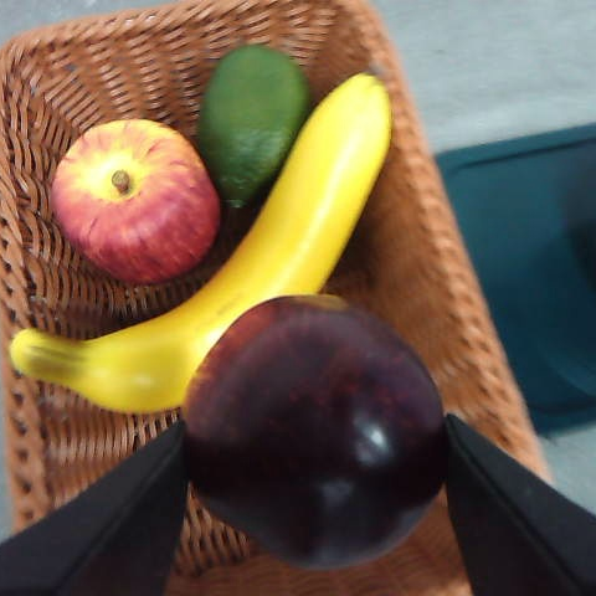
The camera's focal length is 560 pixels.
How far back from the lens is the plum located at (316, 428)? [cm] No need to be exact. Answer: Approximately 10 cm
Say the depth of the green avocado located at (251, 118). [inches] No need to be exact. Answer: Approximately 10 in
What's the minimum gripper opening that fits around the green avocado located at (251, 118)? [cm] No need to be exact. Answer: Approximately 5 cm
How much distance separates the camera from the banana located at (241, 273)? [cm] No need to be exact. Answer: Approximately 25 cm
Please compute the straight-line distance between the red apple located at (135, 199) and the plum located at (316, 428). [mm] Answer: Approximately 169 mm
